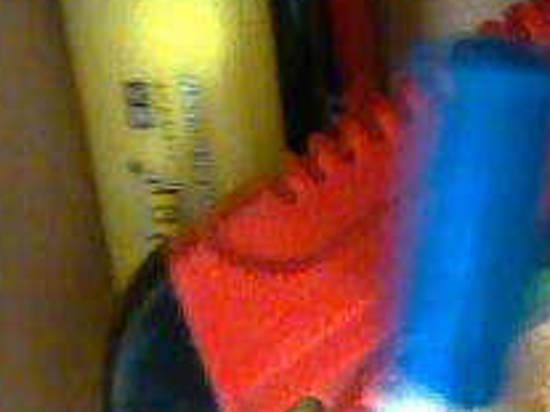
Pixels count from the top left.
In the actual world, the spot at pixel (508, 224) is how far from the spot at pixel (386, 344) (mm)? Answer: 29 mm
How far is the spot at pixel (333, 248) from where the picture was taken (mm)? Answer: 102 mm
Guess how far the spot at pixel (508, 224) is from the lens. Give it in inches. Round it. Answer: 3 in
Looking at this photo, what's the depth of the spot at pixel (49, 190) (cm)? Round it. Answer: 12 cm
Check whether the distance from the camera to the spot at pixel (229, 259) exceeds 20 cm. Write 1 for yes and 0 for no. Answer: 0
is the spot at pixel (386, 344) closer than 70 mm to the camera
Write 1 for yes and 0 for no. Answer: 0
